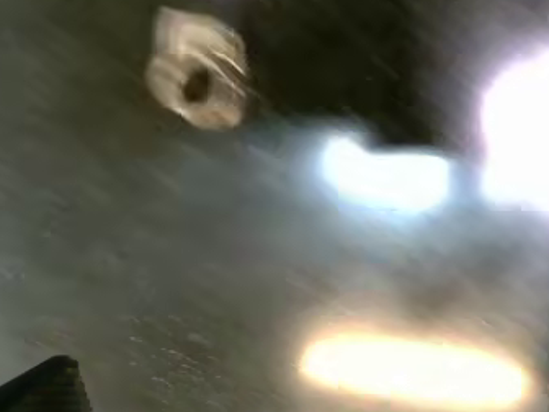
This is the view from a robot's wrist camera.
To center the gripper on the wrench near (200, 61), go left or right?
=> left
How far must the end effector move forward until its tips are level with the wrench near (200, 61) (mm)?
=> 69 millimeters
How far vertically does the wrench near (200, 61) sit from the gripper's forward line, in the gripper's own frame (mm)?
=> 43 millimeters up
